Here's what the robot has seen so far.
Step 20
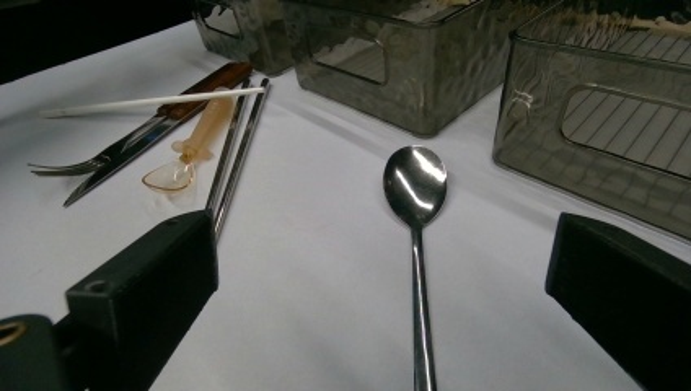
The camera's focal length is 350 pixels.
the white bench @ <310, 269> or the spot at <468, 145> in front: the white bench @ <310, 269>
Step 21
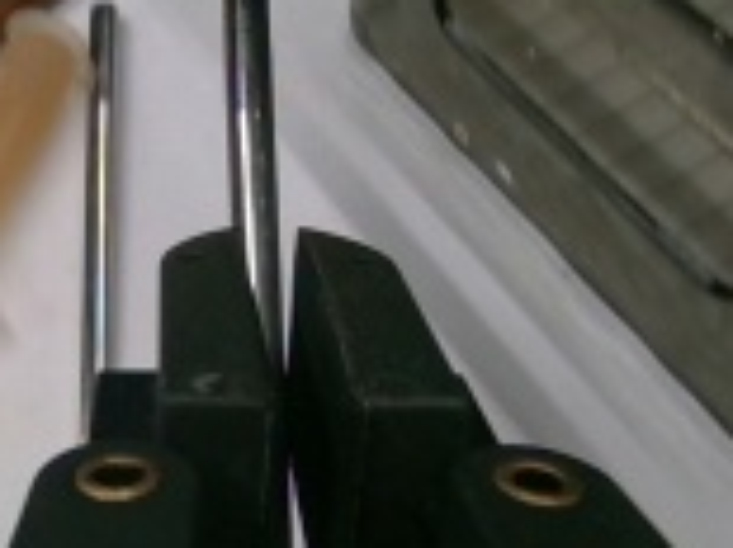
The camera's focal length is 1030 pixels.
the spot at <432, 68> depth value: 23 cm
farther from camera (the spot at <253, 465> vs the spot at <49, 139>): the spot at <49, 139>
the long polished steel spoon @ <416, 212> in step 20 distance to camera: 19 cm
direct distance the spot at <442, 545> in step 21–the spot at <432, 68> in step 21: 17 cm
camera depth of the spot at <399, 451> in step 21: 7 cm
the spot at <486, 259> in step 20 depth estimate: 17 cm
